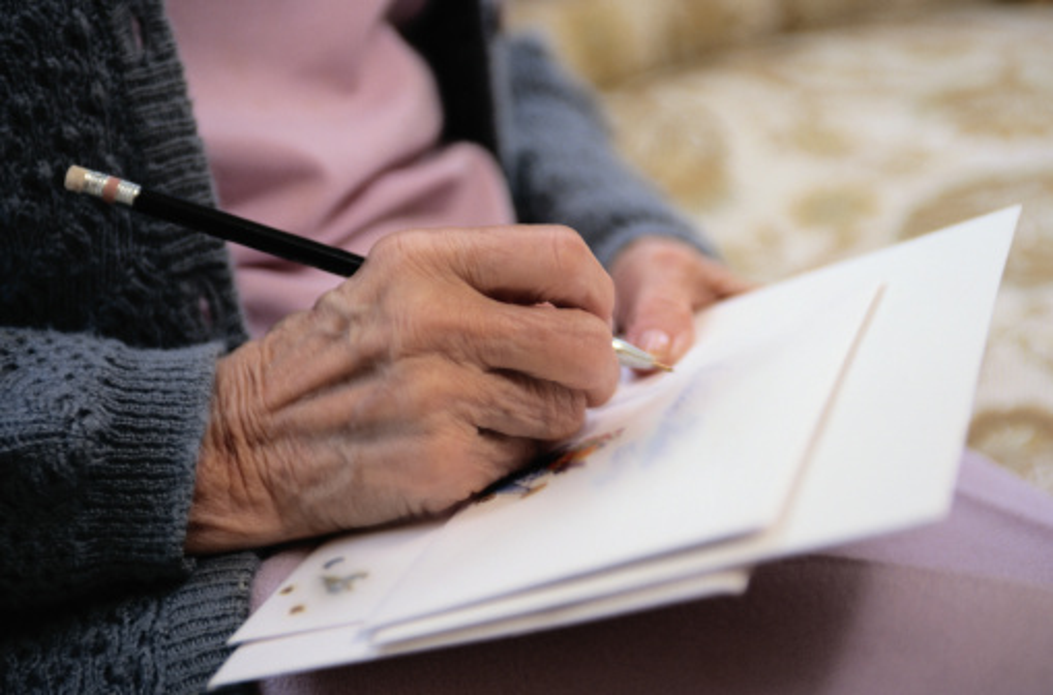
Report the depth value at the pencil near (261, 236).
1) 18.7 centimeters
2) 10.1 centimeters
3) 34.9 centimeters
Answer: 3
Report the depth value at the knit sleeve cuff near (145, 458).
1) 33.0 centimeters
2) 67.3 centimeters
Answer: 1
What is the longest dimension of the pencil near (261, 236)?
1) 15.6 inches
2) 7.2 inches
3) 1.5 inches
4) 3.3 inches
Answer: 2
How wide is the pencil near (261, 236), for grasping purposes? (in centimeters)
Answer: 0.7 centimeters
